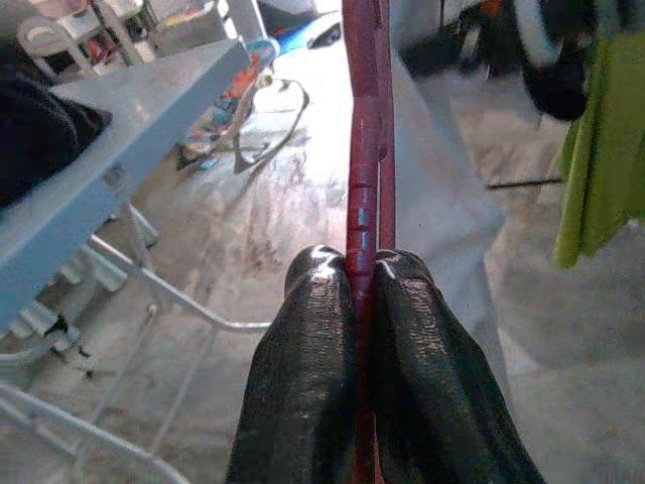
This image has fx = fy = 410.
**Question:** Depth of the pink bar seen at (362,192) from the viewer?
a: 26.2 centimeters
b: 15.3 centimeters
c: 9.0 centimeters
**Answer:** c

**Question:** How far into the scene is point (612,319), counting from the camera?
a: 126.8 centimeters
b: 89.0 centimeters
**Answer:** b

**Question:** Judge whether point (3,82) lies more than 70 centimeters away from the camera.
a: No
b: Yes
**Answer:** a

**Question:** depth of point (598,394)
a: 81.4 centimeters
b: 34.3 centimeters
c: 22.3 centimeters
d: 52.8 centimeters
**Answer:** a

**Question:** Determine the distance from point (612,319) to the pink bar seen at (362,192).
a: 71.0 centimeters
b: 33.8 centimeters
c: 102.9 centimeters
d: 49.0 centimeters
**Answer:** c

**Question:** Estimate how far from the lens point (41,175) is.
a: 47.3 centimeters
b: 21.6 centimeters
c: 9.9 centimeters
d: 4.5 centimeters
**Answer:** a

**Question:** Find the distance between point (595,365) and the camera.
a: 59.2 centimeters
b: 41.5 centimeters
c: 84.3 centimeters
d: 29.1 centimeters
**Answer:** c

